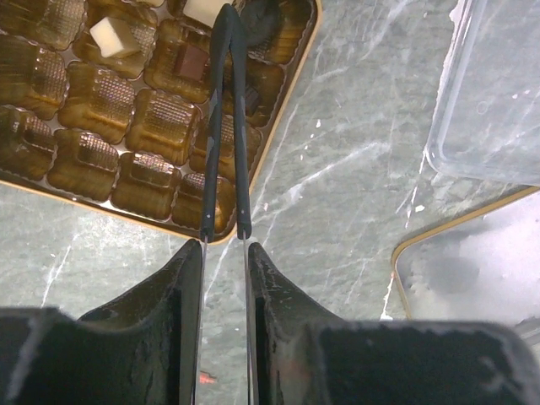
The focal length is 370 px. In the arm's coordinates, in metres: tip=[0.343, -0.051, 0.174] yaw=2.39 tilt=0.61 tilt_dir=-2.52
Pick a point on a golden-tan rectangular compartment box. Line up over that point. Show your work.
Golden-tan rectangular compartment box: at (89, 121)
Where the gripper would land: (208, 170)
Offset right in the picture ≈ -0.078 m
Offset up in the picture ≈ 0.044 m
Picture right, in the arm's axes = (cos(yaw), sin(yaw)) = (cos(2.39), sin(2.39)) = (-0.731, 0.683)
Picture up, in the arm's axes = (-sin(yaw), cos(yaw)) = (-0.683, -0.731)
Move = offset right × picture right + offset up × picture up = -0.078 × (-0.731, 0.683) + 0.044 × (-0.683, -0.731) = (0.027, -0.085) m
New position = tip + move = (0.343, -0.051) + (0.027, -0.085) = (0.370, -0.136) m
Length of the move = √(0.027² + (-0.085)²) = 0.089 m
Lined up to begin with (within 0.02 m)? 0.089 ≥ 0.02, so no
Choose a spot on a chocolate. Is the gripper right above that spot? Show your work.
Chocolate: at (193, 58)
Where the gripper would land: (208, 170)
Offset right in the picture ≈ -0.010 m
Offset up in the picture ≈ 0.082 m
Picture right, in the arm's axes = (cos(yaw), sin(yaw)) = (cos(2.39), sin(2.39)) = (-0.731, 0.683)
Picture up, in the arm's axes = (-sin(yaw), cos(yaw)) = (-0.683, -0.731)
Move = offset right × picture right + offset up × picture up = -0.010 × (-0.731, 0.683) + 0.082 × (-0.683, -0.731) = (-0.049, -0.067) m
New position = tip + move = (0.343, -0.051) + (-0.049, -0.067) = (0.294, -0.118) m
Length of the move = √((-0.049)² + (-0.067)²) = 0.083 m
Lined up (within 0.02 m)? 0.083 ≥ 0.02, so no
